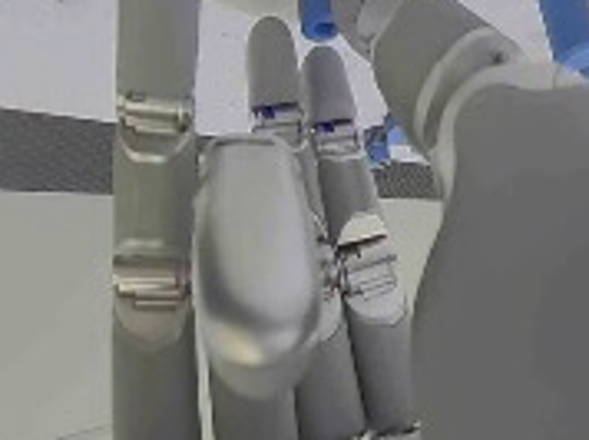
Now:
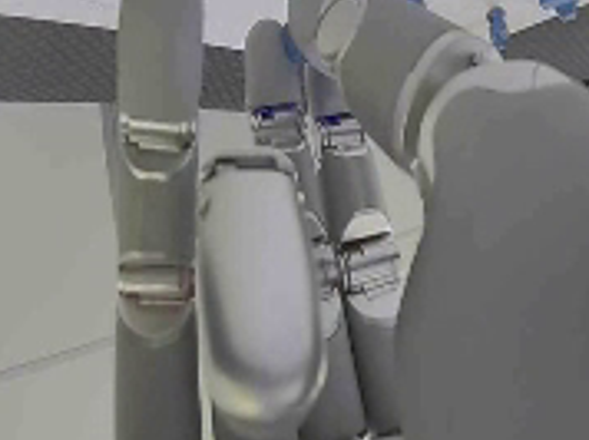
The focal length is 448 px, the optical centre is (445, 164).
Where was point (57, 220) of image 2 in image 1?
[88, 300]
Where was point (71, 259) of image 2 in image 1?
[101, 340]
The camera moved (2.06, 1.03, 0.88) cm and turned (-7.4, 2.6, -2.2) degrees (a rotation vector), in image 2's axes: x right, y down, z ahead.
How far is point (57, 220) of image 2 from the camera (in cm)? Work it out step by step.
In image 1: (88, 300)
Lens distortion: too large to triangulate
Depth by eye ~ 76.2 cm
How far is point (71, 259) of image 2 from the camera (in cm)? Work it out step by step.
In image 1: (101, 340)
Lens distortion: too large to triangulate
Depth by eye ~ 77.4 cm
